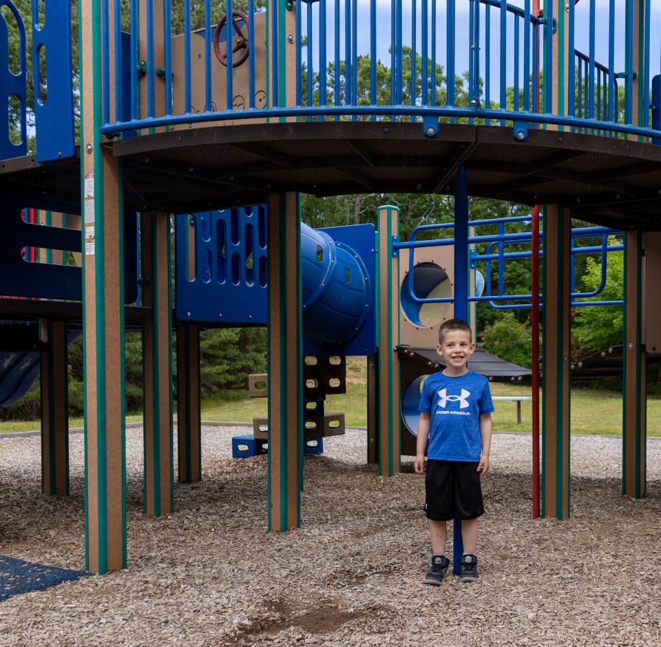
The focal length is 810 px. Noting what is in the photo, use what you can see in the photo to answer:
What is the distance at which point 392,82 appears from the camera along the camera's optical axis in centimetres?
429

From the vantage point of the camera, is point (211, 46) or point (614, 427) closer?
point (211, 46)

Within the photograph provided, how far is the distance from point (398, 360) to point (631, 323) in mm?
2793

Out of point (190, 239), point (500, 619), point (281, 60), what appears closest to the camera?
point (500, 619)

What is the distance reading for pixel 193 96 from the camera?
551 centimetres

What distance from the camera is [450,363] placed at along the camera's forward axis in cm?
457

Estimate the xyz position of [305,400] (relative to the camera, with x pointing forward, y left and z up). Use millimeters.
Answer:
(10070, 311, -960)

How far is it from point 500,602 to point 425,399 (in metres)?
1.16

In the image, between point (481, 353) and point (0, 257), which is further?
point (481, 353)

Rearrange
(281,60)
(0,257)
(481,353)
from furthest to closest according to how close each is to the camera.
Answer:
1. (481,353)
2. (0,257)
3. (281,60)

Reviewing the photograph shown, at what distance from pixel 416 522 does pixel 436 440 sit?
6.44 feet

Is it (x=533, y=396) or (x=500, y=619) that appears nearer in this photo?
(x=500, y=619)

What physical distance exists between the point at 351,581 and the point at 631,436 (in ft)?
13.0

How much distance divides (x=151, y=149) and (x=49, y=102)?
0.95 m

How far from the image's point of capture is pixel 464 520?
4.66m

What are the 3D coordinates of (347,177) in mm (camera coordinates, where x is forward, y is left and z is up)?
(5379, -112, 969)

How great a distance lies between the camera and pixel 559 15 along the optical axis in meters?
4.66

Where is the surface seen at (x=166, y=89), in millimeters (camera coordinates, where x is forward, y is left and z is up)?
(4547, 915, 1308)

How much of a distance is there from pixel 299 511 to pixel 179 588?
1.72 meters

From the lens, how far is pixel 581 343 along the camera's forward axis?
30.3 meters

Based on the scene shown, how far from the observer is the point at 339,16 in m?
4.45

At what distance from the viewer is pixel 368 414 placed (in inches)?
402

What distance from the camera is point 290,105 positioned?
470 centimetres
